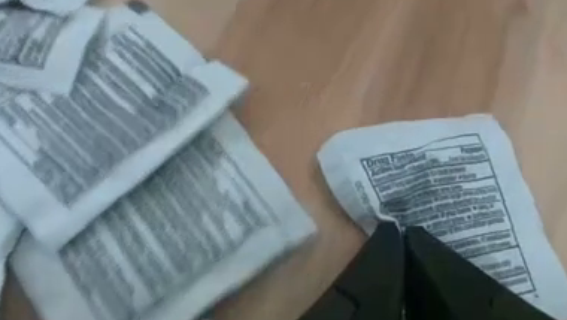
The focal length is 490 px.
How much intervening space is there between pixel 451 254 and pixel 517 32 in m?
0.088

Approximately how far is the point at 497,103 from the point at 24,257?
0.119 metres

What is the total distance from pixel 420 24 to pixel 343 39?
2.4 centimetres

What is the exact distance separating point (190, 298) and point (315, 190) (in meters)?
0.037

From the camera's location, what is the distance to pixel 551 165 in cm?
11.9

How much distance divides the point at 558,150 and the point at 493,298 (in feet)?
0.242

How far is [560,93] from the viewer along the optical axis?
0.129 meters

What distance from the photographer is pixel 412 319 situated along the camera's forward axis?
8.8cm

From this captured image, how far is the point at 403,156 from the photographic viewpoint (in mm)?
118

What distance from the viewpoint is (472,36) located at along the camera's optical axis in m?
0.137

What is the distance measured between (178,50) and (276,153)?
1.49 inches

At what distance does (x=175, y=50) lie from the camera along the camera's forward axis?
130 mm

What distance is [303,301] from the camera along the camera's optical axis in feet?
0.345

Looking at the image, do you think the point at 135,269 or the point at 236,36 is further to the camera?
the point at 236,36

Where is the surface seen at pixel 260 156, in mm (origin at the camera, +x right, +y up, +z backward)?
(-5, 1, -119)

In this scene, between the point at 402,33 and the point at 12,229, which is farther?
the point at 402,33

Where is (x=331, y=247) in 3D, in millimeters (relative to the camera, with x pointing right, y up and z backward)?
(11, -20, -110)

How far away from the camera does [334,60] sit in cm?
13.3

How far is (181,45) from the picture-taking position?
131mm

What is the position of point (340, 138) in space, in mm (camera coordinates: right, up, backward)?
(15, 5, -121)

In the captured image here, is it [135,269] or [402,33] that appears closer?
[135,269]
